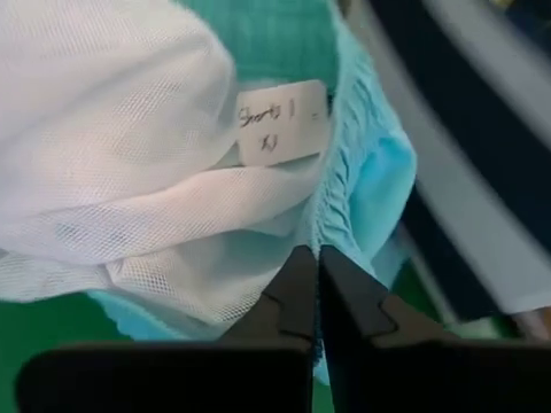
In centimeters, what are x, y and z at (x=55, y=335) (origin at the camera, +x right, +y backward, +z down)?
(-14.4, -24.3, 8.5)

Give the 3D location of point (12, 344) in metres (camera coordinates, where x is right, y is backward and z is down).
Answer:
(-0.165, -0.233, 0.087)

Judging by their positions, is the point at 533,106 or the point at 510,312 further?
the point at 510,312

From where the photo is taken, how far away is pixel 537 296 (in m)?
0.291

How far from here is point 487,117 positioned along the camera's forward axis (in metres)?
0.269

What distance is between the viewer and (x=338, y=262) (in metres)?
0.091

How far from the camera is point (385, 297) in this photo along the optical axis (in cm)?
7.2

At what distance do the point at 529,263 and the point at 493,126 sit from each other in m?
0.110

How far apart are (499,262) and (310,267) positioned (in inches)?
11.30

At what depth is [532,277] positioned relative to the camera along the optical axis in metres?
0.287

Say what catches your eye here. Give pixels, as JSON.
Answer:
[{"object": "size label", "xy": [280, 121]}]

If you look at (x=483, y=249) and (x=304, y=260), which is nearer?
(x=304, y=260)

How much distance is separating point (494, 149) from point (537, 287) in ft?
0.375

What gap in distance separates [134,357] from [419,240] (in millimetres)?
405

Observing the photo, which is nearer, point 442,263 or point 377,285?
point 377,285

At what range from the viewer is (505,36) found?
9.27 inches

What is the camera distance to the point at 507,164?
266 millimetres

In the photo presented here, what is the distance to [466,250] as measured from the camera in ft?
1.115
